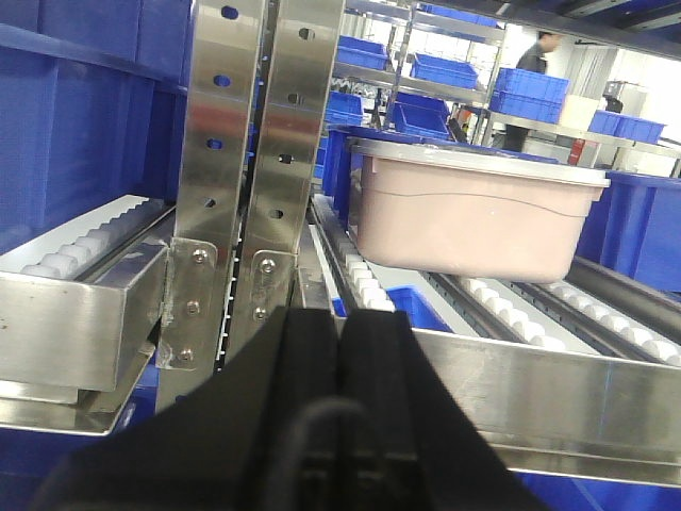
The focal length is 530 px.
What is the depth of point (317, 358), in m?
0.09
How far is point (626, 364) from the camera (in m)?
0.38
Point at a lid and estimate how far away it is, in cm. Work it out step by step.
Pixel: (424, 154)
Endpoints: (355, 144), (605, 177)
Span in the image = sqrt((605 - 355)**2 + (177 - 144)**2) = 252 px
Actual span ~ 29.9 cm
Distance = focal length * actual span / span in the image = 530 * 29.9 / 252 = 62.9 cm
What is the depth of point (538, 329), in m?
0.48
